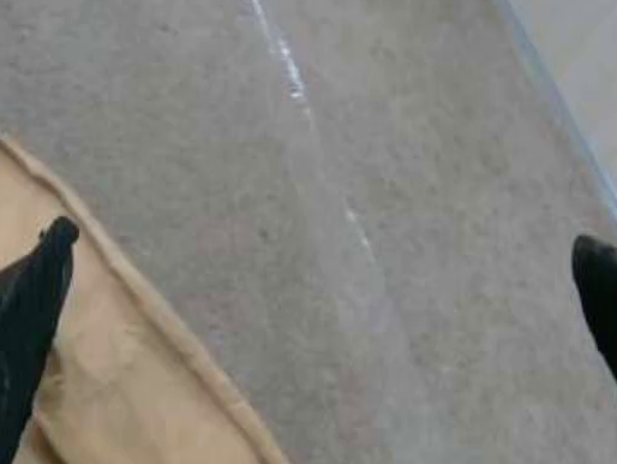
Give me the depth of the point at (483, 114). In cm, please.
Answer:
55.4 centimetres
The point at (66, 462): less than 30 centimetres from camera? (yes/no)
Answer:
yes
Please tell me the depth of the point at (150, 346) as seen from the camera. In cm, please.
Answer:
19.8 centimetres
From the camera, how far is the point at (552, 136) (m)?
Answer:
0.638 metres
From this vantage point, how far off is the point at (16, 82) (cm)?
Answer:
26.1 centimetres
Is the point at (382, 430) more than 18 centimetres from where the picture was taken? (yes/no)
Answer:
yes
